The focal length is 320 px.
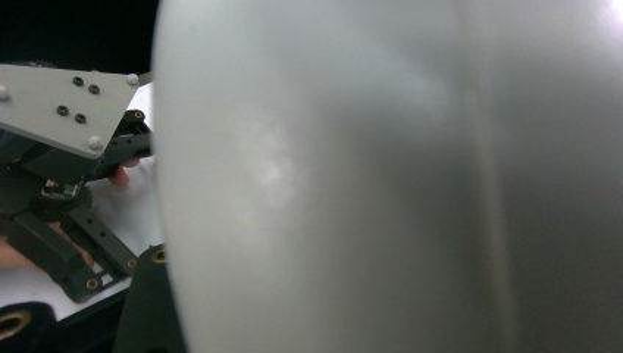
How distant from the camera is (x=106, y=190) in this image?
272 millimetres

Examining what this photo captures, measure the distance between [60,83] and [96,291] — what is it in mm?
110

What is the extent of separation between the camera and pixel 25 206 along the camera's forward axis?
16.3 cm

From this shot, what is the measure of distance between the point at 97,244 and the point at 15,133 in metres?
0.071

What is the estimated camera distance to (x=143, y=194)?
270mm

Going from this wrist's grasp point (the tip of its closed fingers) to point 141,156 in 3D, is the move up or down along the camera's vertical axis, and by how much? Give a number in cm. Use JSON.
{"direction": "up", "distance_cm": 2.4}

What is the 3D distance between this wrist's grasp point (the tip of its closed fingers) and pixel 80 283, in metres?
0.151

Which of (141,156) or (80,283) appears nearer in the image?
(80,283)

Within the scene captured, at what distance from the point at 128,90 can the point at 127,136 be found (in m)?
0.061

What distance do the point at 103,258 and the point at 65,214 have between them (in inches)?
1.26

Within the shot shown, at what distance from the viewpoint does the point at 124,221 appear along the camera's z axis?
0.836 ft

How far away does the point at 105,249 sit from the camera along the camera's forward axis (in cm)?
17.9

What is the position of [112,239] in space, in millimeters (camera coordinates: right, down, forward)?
(-116, 36, 185)

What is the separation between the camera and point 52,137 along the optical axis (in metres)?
0.145

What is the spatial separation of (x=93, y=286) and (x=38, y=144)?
0.079 m

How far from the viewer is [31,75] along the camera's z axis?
0.150m

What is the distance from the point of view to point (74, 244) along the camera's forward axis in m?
0.178

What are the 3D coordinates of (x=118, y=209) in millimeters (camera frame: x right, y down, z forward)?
(-158, 27, 261)

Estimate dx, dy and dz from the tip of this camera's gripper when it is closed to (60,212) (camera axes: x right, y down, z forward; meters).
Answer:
(-0.148, 0.012, 0.064)

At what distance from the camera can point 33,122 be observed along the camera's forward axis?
0.142 metres

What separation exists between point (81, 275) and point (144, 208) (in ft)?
0.318

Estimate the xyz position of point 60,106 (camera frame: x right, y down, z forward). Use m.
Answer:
(-0.119, -0.034, 0.151)
